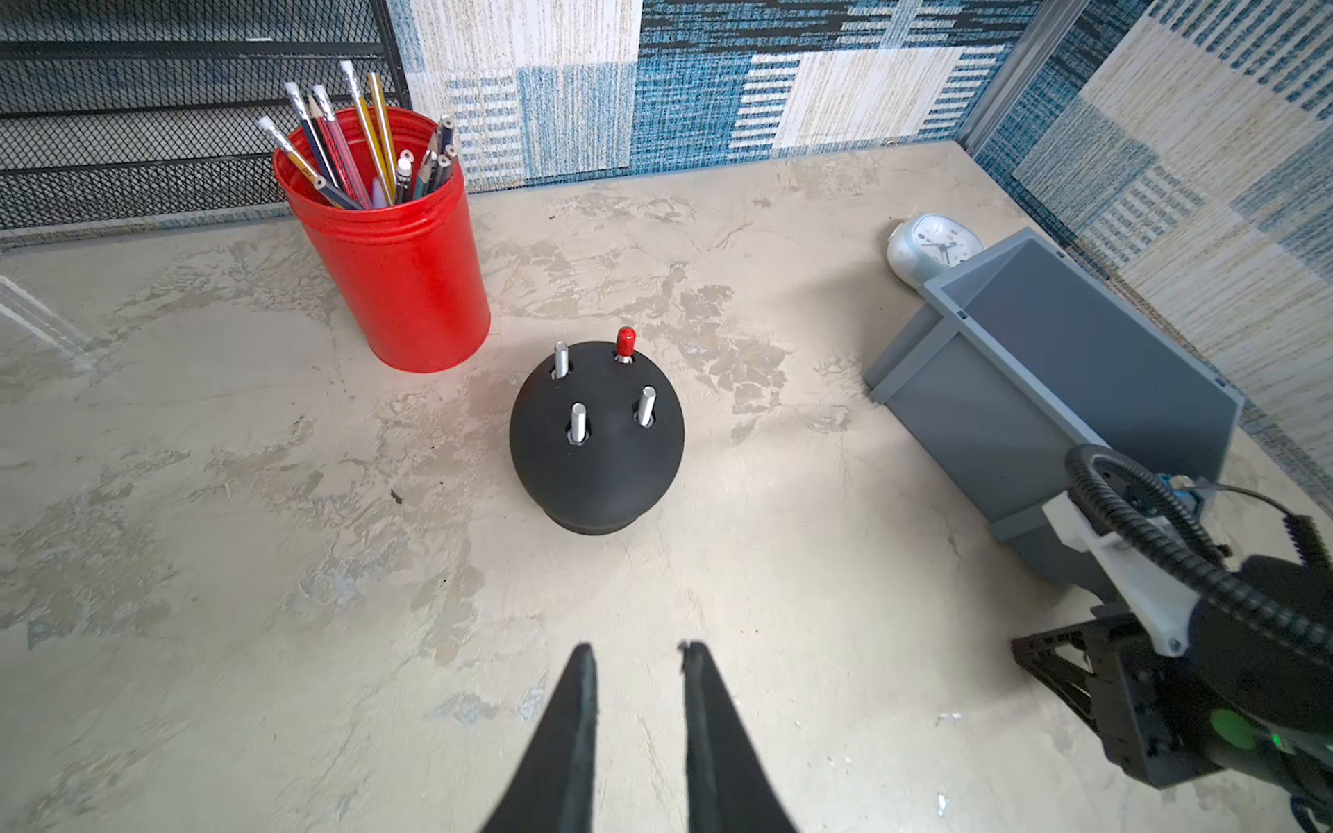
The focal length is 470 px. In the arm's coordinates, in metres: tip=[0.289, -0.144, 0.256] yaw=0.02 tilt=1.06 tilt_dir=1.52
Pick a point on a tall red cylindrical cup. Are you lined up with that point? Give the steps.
Tall red cylindrical cup: pixel (400, 255)
Going straight down, the gripper lands at: (599, 712)
Error right in the picture: about -0.142 m
Error up in the picture: about 0.227 m
Picture right, in the arm's axes = (cos(yaw), sin(yaw)) = (cos(0.02), sin(0.02)) = (1.000, 0.020)
Picture up, in the arm's axes = (-sin(yaw), cos(yaw)) = (-0.020, 1.000)
Move = error right * picture right + error up * picture up = -0.142 * (1.000, 0.020) + 0.227 * (-0.020, 1.000) = (-0.147, 0.224) m
New position = tip + move = (0.289, -0.144) + (-0.147, 0.224) = (0.142, 0.080) m
Distance to move = sqrt((-0.147)^2 + 0.224^2) = 0.268 m
Lined up (within 0.02 m)? 0.268 >= 0.02, so no
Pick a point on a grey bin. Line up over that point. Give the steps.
Grey bin: pixel (979, 374)
Going straight down, the gripper lands at: (599, 712)
Error right in the picture: about 0.273 m
Error up in the picture: about 0.201 m
Picture right, in the arm's axes = (cos(yaw), sin(yaw)) = (cos(0.02), sin(0.02)) = (1.000, 0.020)
Picture up, in the arm's axes = (-sin(yaw), cos(yaw)) = (-0.020, 1.000)
Move = error right * picture right + error up * picture up = 0.273 * (1.000, 0.020) + 0.201 * (-0.020, 1.000) = (0.269, 0.206) m
New position = tip + move = (0.289, -0.144) + (0.269, 0.206) = (0.558, 0.062) m
Distance to move = sqrt(0.269^2 + 0.206^2) = 0.339 m
Lined up before the move (within 0.02 m)? 0.339 >= 0.02, so no
